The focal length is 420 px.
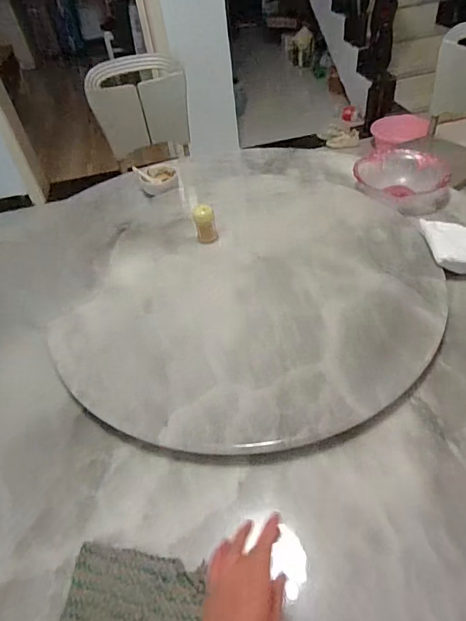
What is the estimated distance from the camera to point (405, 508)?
1.749 feet

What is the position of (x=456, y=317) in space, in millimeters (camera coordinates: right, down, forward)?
(415, 12, 753)

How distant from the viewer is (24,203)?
229.8cm

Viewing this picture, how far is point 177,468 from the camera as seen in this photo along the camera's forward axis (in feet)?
1.995

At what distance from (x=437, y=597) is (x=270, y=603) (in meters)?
0.224

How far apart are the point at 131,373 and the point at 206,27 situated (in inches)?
81.28

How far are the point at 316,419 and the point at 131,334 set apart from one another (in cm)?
34.9

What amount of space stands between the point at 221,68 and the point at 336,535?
7.546 feet

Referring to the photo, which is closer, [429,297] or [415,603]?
[415,603]

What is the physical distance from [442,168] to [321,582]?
93.9 cm

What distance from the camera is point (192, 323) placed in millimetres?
741

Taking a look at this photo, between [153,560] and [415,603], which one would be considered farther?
[153,560]

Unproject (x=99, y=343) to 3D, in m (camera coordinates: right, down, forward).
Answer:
(-0.232, 0.056, 0.737)

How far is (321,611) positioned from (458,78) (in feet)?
6.587

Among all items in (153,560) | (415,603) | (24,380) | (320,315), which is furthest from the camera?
(24,380)

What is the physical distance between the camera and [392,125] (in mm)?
2328

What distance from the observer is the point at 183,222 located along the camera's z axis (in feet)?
3.180

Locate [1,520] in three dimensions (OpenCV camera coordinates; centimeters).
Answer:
(-31.4, 28.4, 59.1)

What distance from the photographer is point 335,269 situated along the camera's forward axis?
2.627 ft

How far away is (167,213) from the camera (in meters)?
1.004

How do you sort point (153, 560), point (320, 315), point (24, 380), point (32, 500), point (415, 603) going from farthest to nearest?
point (24, 380) → point (320, 315) → point (32, 500) → point (153, 560) → point (415, 603)

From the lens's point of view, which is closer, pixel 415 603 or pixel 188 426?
pixel 415 603
